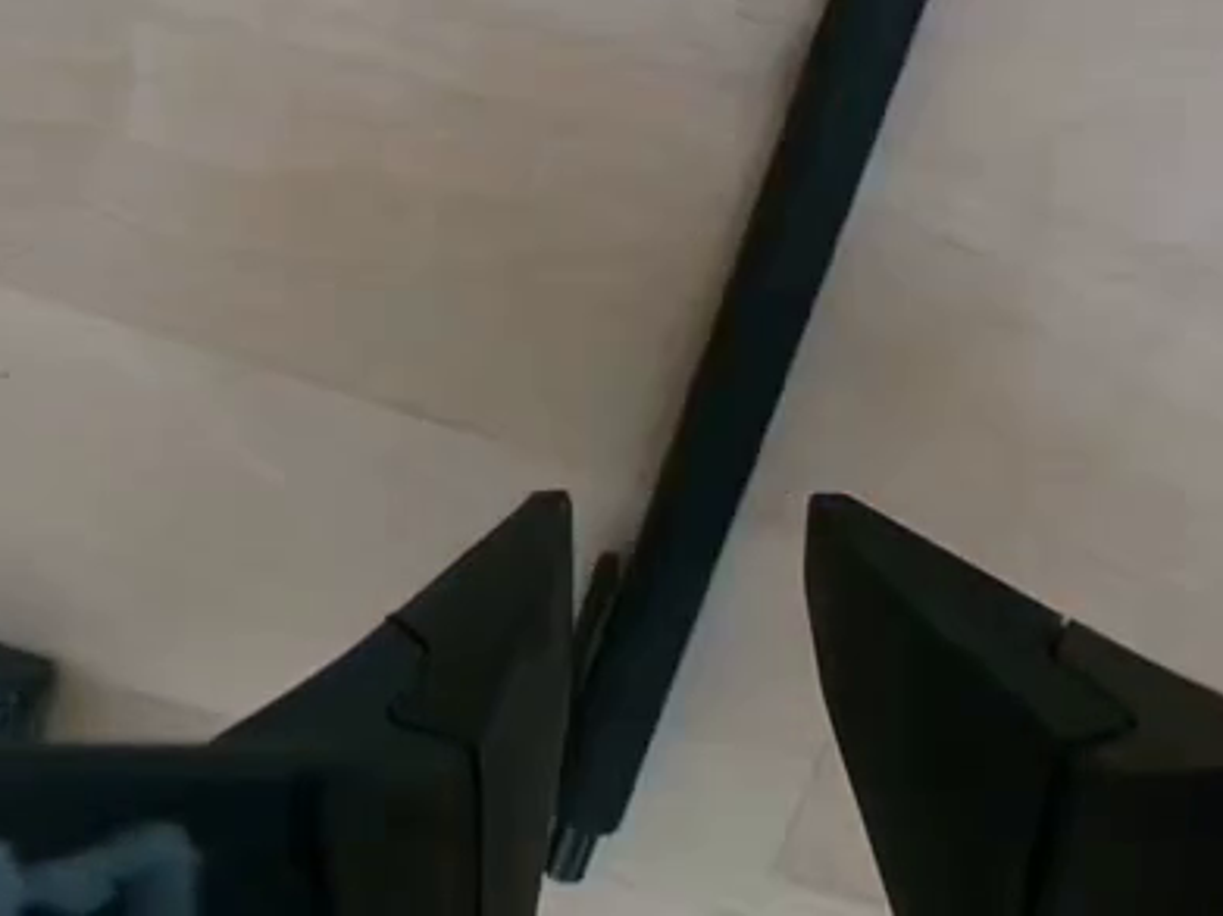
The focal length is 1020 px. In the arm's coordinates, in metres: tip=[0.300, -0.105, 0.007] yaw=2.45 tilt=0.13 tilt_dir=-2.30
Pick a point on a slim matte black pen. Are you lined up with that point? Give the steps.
Slim matte black pen: at (771, 304)
Spot straight below the gripper: (679, 498)
Gap right in the image ≈ 0.009 m
Gap up in the image ≈ 0.023 m
Image right, in the arm's axes = (cos(yaw), sin(yaw)) = (cos(2.45), sin(2.45)) = (-0.770, 0.638)
Image up, in the arm's axes = (-sin(yaw), cos(yaw)) = (-0.638, -0.770)
Move = gap right * image right + gap up * image up = 0.009 * (-0.770, 0.638) + 0.023 * (-0.638, -0.770) = (-0.022, -0.012) m
Goal = tip + move = (0.300, -0.105) + (-0.022, -0.012) = (0.278, -0.117) m
Length of the move = sqrt((-0.022)^2 + (-0.012)^2) = 0.025 m
Lined up (within 0.02 m)? 0.025 >= 0.02, so no
